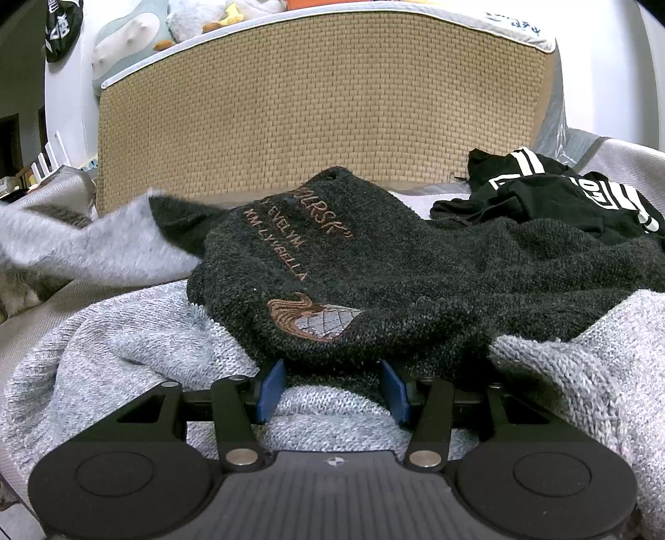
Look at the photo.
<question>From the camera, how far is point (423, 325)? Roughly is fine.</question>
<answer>12 cm.</answer>
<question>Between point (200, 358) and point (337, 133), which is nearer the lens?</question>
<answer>Point (200, 358).</answer>
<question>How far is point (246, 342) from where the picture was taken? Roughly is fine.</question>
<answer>13 cm.</answer>
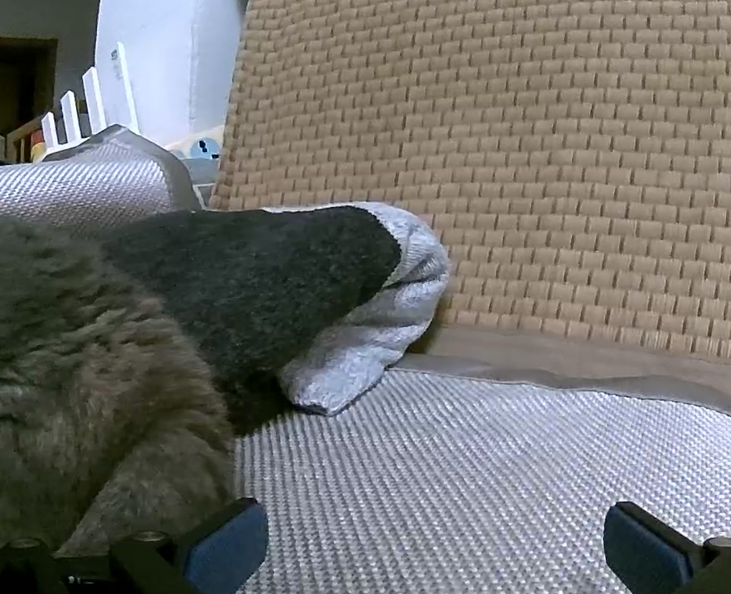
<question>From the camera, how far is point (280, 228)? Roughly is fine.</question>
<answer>35 cm.</answer>
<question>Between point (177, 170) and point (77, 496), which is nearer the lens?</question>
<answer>Point (77, 496).</answer>
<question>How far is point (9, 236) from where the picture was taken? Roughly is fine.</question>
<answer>18 cm.</answer>
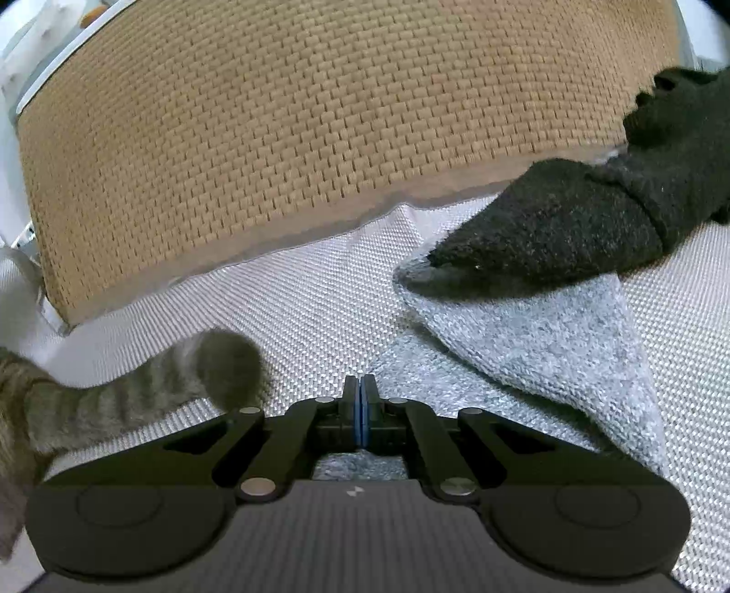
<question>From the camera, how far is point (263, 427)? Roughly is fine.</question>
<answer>9 cm.</answer>
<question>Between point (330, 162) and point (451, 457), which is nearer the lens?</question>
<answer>Point (451, 457).</answer>
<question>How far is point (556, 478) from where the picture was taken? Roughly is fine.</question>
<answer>6 cm.</answer>
